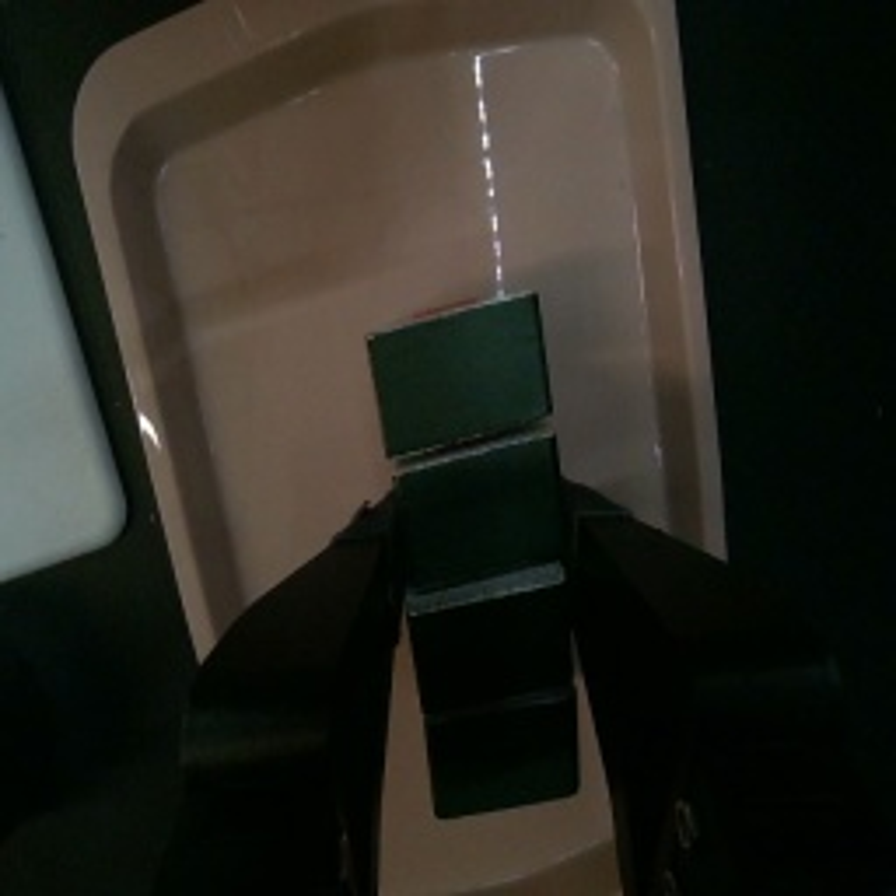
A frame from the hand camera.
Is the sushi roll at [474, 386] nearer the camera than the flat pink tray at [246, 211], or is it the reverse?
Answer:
The sushi roll
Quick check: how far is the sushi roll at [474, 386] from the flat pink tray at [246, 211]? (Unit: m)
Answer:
0.079 metres
